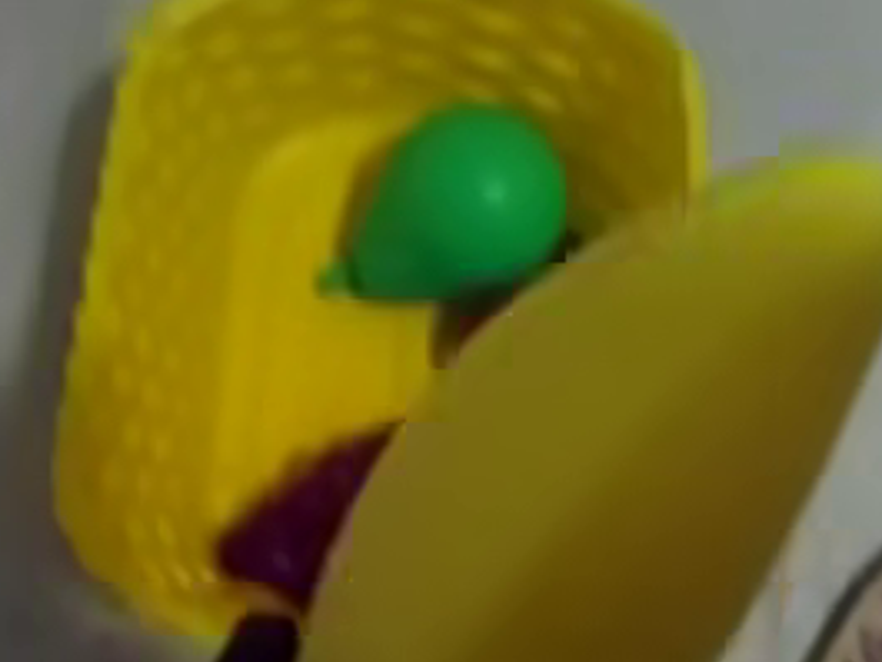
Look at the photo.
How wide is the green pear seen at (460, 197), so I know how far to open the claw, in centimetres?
7.7 cm.
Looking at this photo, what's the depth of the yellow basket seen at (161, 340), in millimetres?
459 mm.
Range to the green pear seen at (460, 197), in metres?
0.461 m.
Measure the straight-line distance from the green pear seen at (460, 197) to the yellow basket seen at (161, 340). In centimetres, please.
11.9 cm.
